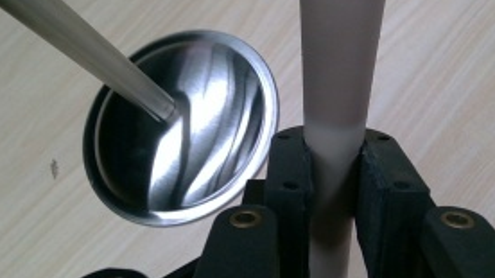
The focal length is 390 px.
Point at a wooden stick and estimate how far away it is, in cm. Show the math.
Location: (60, 22)
Opposite edges: (45, 40), (69, 6)
Size in the image = √((69 − 45)² + (40 − 6)²) = 42 px
True size ≈ 1.8 cm
Distance = focal length × true size / size in the image = 390 × 1.8 / 42 = 16.7 cm
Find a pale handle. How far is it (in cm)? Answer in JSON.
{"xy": [341, 54], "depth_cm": 7.7}
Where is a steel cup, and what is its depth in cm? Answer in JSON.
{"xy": [180, 130], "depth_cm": 26.4}
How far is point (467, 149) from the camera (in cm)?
22.9
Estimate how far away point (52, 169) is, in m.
0.284
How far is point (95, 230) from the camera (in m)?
0.262
